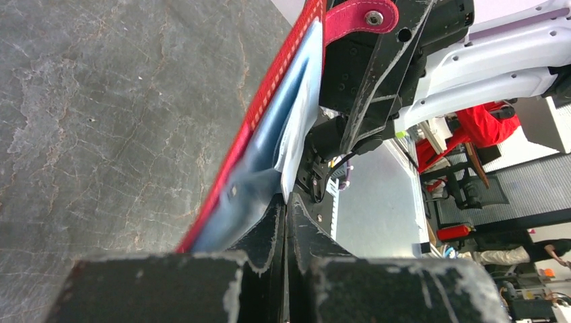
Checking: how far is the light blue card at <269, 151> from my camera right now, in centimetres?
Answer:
12.7 cm
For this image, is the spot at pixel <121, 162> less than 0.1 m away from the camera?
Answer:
no
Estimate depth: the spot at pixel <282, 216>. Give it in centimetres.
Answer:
11.0 cm
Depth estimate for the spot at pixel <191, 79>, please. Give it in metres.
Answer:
0.351 m
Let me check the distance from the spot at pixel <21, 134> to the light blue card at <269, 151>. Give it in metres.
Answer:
0.200 m
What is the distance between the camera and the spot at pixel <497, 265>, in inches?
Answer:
138.5 in
